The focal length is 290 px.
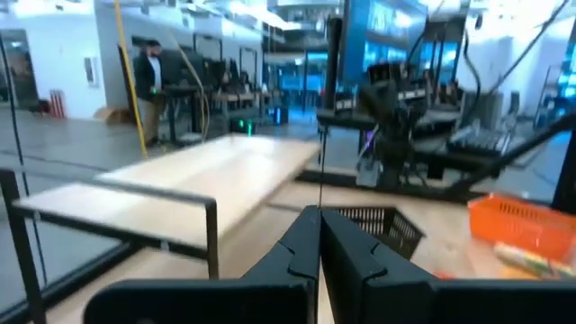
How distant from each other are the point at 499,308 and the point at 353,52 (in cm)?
121.9

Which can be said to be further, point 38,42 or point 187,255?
point 38,42

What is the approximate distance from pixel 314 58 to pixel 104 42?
3.251 meters

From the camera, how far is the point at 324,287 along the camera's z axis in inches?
15.11

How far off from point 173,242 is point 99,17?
18.026ft

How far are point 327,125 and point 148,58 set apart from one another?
3.146 meters

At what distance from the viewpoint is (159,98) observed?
3605mm

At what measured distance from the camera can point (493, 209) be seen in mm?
576

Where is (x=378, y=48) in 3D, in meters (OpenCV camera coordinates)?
(0.377, -0.501, 1.242)

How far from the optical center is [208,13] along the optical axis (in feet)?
13.389

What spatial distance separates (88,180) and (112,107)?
17.573ft

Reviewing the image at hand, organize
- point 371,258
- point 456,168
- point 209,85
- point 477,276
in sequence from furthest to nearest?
point 209,85 → point 456,168 → point 477,276 → point 371,258

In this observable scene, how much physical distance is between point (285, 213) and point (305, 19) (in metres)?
4.067

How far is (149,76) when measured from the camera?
3534 millimetres

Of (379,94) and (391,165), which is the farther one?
(391,165)

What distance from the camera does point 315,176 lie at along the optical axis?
2.639 ft

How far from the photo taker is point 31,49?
428.8 centimetres

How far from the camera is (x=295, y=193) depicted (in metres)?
0.710

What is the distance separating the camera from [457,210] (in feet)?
2.140

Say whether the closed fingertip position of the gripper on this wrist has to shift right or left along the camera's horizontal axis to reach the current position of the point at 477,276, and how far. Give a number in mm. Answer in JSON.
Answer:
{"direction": "right", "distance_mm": 263}

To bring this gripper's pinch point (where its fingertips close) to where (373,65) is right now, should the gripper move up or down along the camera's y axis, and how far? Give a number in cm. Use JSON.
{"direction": "up", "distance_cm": 22.1}

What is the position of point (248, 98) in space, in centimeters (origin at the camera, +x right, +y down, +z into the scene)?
(-60.1, -96.7, 423.0)

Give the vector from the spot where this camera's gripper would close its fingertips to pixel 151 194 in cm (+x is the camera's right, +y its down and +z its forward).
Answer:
(-10.6, 0.2, 9.2)

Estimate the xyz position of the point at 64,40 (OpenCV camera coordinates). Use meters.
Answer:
(-3.402, -1.886, 4.343)

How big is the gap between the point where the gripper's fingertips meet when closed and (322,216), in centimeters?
1.4

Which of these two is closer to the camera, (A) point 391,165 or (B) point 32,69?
(A) point 391,165

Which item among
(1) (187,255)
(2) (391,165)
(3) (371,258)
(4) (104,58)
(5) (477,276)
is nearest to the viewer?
(3) (371,258)
